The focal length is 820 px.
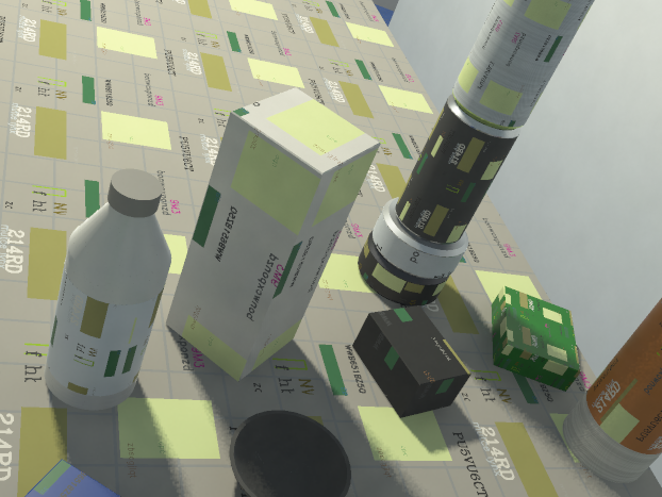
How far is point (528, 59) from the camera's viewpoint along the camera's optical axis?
618mm

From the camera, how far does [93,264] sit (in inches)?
19.03

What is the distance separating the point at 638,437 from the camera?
2.110 feet

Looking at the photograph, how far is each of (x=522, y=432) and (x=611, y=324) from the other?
46.5 cm

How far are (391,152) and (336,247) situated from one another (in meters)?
0.227

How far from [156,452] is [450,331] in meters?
0.315

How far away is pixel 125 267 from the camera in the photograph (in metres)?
0.485

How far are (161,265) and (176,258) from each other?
20.4 cm

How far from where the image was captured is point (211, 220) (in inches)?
22.49

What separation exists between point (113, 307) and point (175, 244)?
0.224 meters

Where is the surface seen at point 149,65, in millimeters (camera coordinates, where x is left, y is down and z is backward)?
(208, -209, -943)

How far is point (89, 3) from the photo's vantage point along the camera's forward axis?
3.313 ft

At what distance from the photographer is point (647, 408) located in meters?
0.628

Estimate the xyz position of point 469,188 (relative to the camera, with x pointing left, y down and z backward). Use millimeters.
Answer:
(-116, -50, -688)

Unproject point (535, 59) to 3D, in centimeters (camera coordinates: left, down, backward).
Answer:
(-15.3, -14.2, -61.8)

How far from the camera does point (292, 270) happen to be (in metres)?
0.567

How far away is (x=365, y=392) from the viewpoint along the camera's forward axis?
657mm
